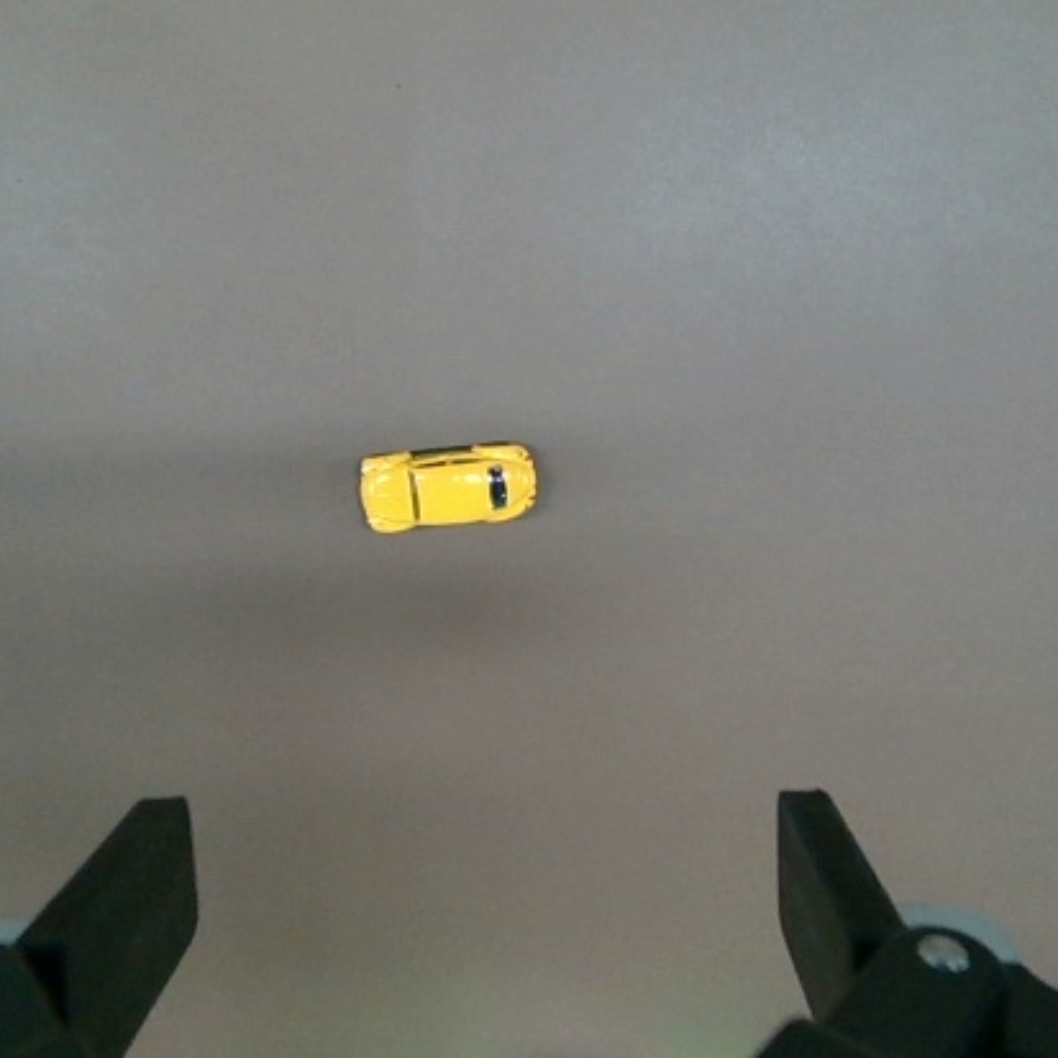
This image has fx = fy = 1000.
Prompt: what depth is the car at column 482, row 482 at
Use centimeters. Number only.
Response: 57

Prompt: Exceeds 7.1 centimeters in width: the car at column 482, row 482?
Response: no

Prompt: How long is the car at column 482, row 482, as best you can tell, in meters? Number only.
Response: 0.10

